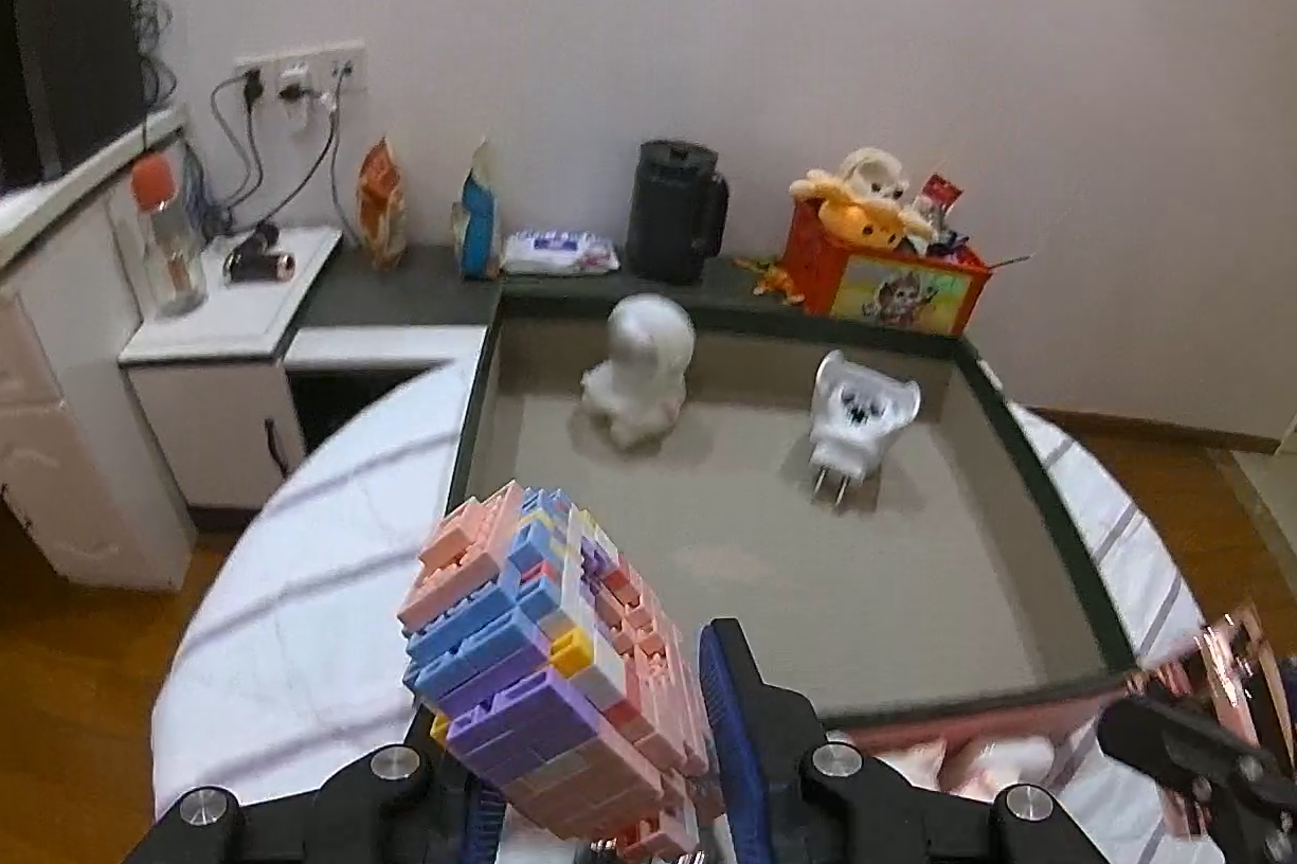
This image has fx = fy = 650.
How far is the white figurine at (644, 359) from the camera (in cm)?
32.9
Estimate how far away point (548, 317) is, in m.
0.347
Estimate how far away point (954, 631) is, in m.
0.273
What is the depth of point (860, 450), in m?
0.311
